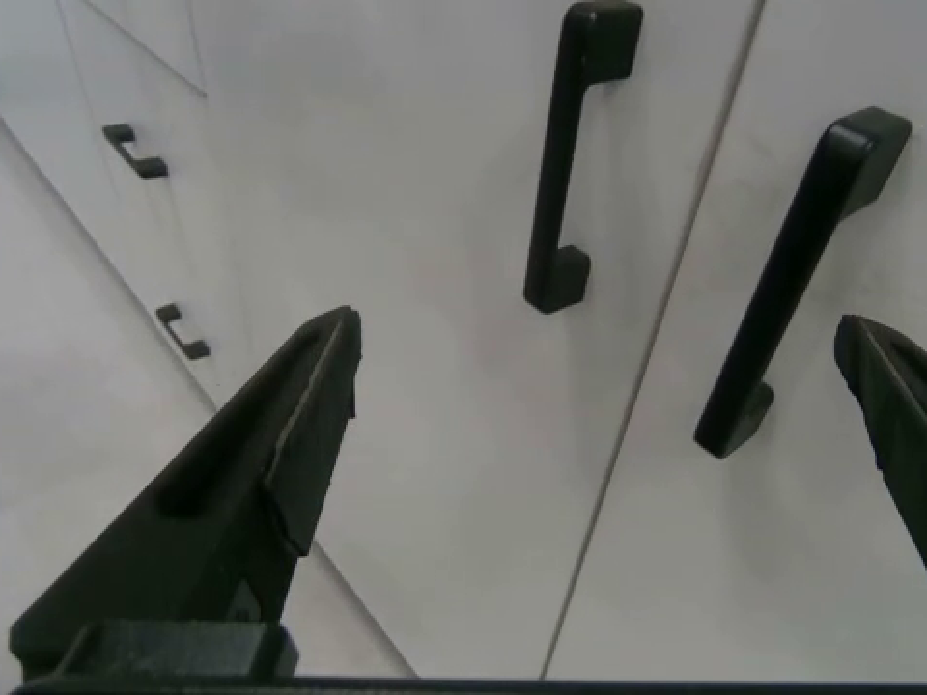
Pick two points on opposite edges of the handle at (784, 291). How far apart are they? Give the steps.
True size ≈ 11.2 cm
Edge pixels: (704, 447), (880, 108)
Size in the image = √((880 - 704)² + (447 - 108)²) = 382 px
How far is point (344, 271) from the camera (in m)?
0.384
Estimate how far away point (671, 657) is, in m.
0.305
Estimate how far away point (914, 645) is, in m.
0.204
